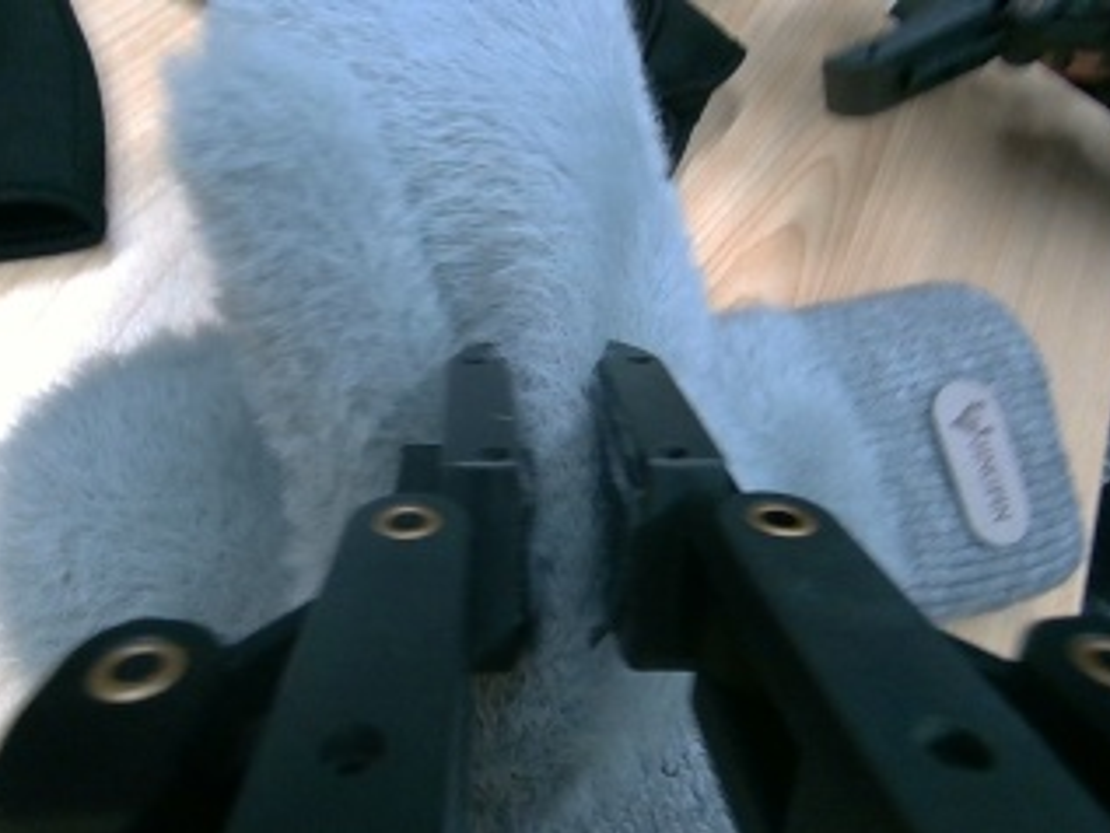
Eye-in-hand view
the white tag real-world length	1.5 inches.
